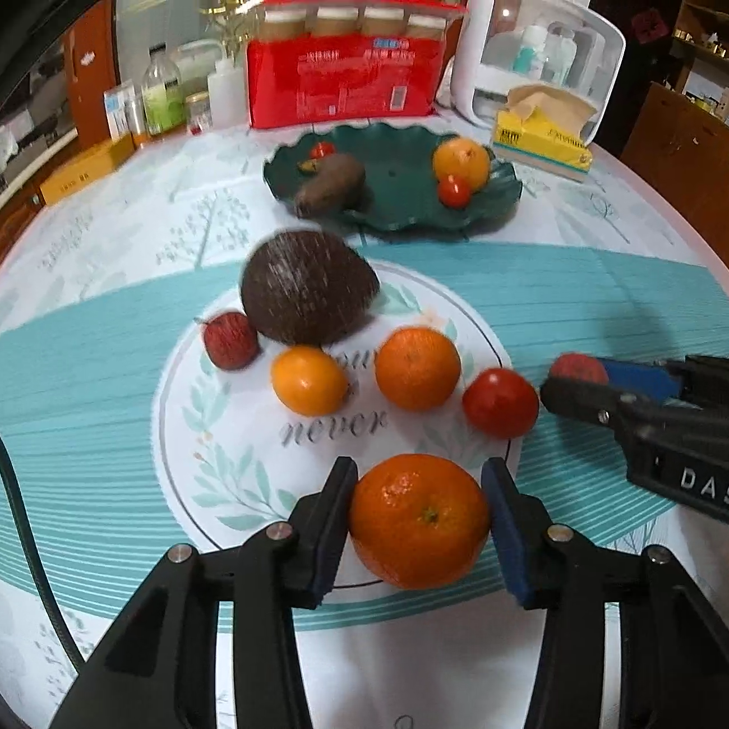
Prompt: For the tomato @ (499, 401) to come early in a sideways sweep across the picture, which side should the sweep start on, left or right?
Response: Right.

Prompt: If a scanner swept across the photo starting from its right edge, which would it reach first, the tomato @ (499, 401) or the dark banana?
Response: The tomato.

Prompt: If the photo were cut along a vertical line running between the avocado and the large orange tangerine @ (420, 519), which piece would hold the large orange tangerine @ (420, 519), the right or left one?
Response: Right.

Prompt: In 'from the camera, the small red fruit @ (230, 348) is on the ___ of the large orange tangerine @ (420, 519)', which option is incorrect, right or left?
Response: Right.

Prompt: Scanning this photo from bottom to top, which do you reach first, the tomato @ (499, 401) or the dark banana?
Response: The tomato.

